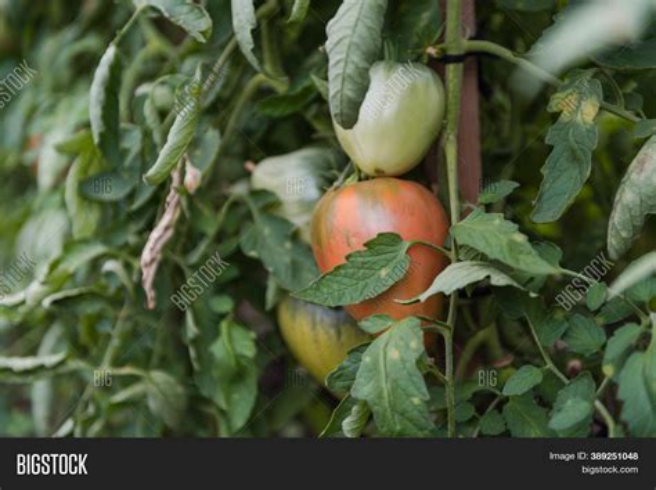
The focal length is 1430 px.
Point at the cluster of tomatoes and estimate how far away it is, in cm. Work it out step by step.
Location: (370, 213)
Opposite edges: (320, 379), (414, 64)
Apparent span = √((414 - 320)² + (379 - 64)²) = 329 px
Actual span ≈ 16.6 cm
Depth = focal length × actual span / apparent span = 1430 × 16.6 / 329 = 72.2 cm
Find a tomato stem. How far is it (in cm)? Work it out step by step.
Location: (537, 71)
Opposite edges: (467, 40), (640, 119)
Apparent span = √((640 - 467)² + (119 - 40)²) = 190 px
Actual span ≈ 9.8 cm
Depth = focal length × actual span / apparent span = 1430 × 9.8 / 190 = 73.8 cm
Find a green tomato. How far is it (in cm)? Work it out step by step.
Location: (395, 119)
Opposite edges: (366, 172), (424, 65)
Apparent span = √((424 - 366)² + (172 - 65)²) = 122 px
Actual span ≈ 6.1 cm
Depth = focal length × actual span / apparent span = 1430 × 6.1 / 122 = 71.5 cm
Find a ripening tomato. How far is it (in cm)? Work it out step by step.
Location: (377, 218)
Opposite edges: (339, 188), (440, 312)
Apparent span = √((440 - 339)² + (312 - 188)²) = 160 px
Actual span ≈ 8.0 cm
Depth = focal length × actual span / apparent span = 1430 × 8.0 / 160 = 71.5 cm
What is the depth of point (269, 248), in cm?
80.7
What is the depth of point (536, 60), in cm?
73.0
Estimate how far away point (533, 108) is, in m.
0.89
